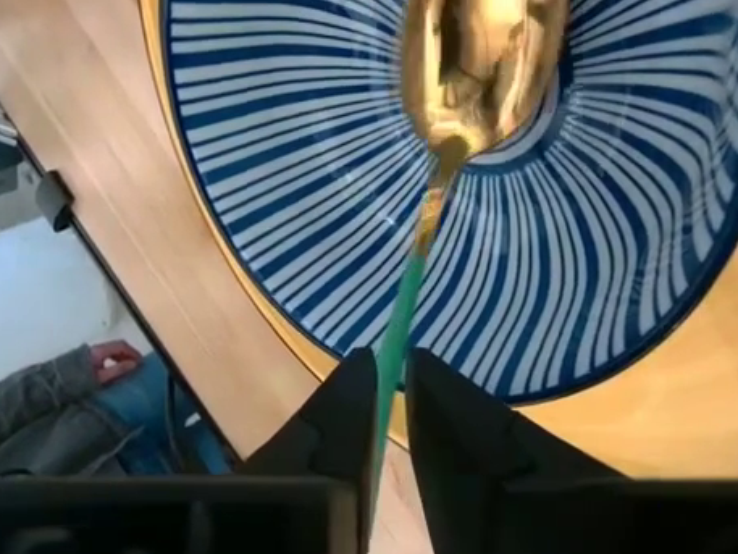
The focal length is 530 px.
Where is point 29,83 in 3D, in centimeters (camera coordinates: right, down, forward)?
(-21.5, -12.3, 32.0)

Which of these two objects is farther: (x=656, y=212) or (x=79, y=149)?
(x=79, y=149)

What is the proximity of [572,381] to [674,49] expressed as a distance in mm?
63

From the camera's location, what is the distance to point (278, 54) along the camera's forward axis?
5.29 inches

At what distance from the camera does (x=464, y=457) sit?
0.235 feet

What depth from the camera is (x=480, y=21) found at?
4.44 inches

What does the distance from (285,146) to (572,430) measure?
0.406ft

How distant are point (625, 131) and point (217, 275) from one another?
0.22 meters

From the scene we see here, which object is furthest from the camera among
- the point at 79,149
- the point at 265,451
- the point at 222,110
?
the point at 79,149

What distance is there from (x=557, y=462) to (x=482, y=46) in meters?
0.09

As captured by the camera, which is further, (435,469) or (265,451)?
(435,469)

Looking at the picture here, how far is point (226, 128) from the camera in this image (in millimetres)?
134

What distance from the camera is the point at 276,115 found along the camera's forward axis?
0.454 feet

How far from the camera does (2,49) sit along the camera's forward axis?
12.83 inches

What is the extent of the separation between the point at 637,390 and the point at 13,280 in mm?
2006

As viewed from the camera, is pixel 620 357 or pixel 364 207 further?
pixel 364 207

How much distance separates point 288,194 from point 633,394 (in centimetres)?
11.3

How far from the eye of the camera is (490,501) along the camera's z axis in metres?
0.06

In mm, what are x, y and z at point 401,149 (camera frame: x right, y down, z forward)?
(9, -35, 144)

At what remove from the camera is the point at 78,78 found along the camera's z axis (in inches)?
11.09

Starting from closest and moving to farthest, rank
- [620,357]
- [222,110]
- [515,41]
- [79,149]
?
[620,357]
[515,41]
[222,110]
[79,149]

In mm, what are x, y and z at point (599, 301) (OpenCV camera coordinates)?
(44, 5, 100)

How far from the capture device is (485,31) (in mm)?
112
